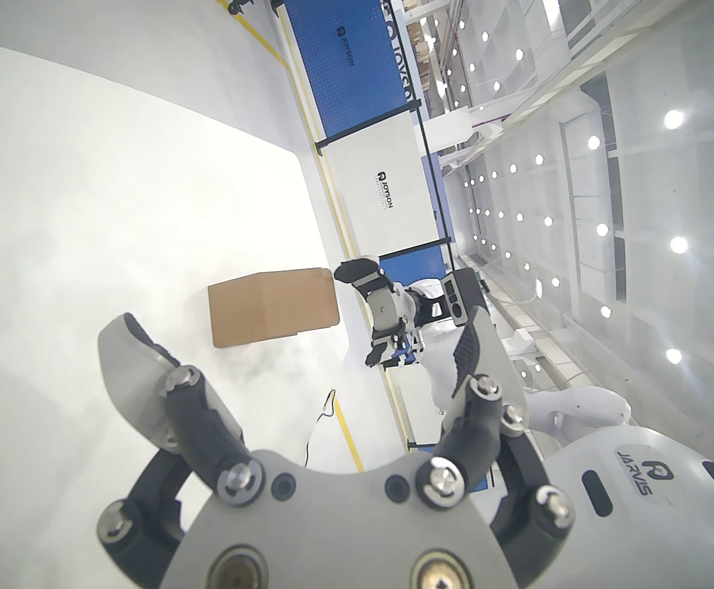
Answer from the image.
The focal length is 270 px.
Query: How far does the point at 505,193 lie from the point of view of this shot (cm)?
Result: 618 centimeters
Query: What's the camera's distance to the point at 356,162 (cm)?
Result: 282 centimeters
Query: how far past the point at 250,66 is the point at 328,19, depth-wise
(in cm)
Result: 53 centimeters
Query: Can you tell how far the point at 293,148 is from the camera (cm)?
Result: 239 centimeters
